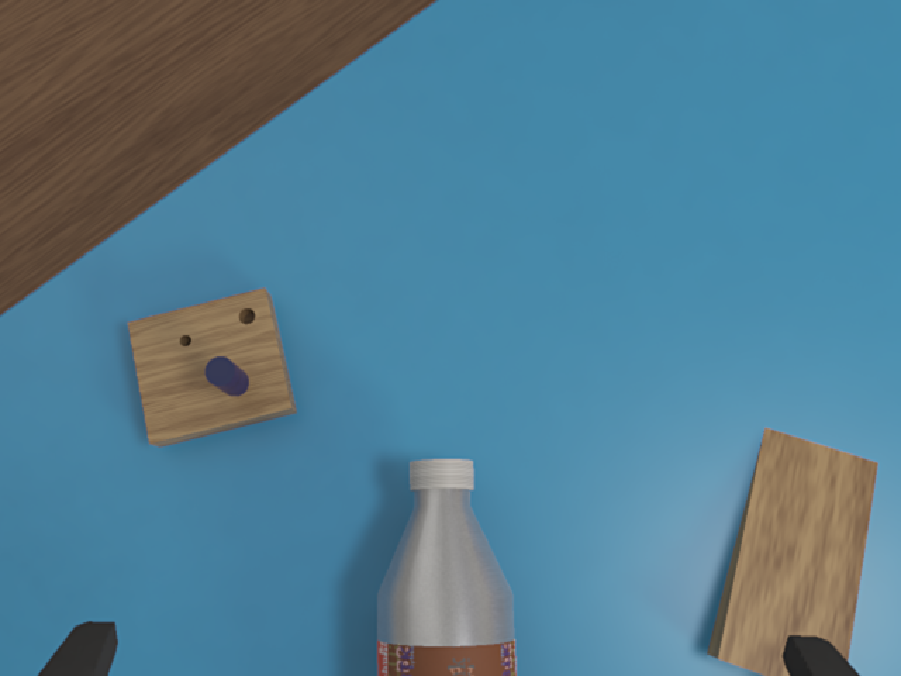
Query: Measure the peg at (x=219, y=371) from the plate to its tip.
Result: Roughly 3.2 cm
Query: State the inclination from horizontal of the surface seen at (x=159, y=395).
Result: Roughly 0°
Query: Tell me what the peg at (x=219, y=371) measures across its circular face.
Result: Roughly 1.4 cm
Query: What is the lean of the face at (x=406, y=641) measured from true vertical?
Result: Roughly 57°
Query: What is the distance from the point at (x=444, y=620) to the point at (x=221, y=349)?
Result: Roughly 17.5 cm
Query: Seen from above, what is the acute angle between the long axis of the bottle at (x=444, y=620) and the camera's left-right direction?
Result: Roughly 88°
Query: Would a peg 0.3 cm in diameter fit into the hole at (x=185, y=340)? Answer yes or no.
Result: Yes
